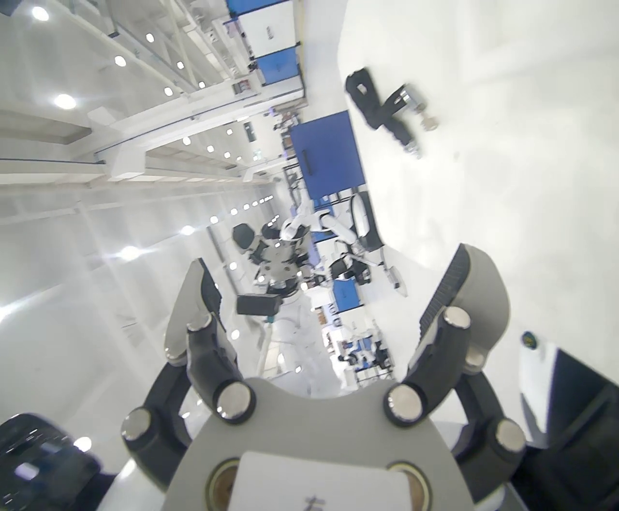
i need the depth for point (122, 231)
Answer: 383.0 centimetres
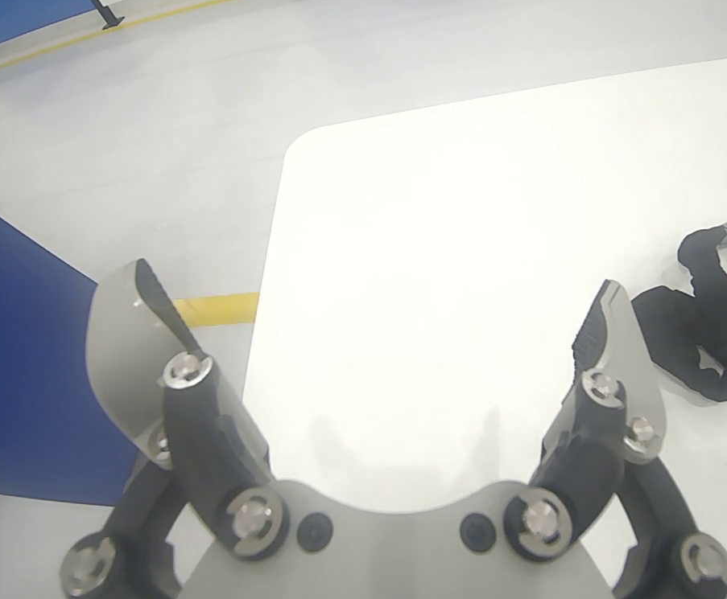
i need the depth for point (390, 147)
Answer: 45.0 centimetres
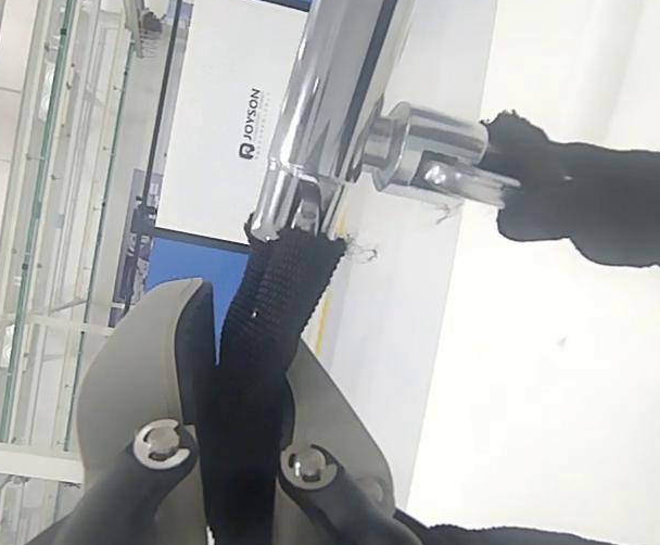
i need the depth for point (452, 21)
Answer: 230.9 centimetres
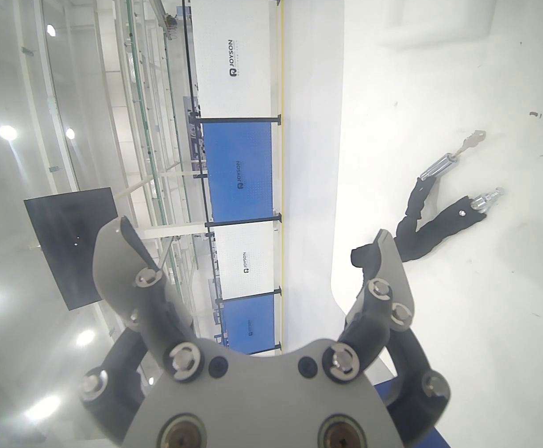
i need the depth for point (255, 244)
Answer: 345.4 centimetres
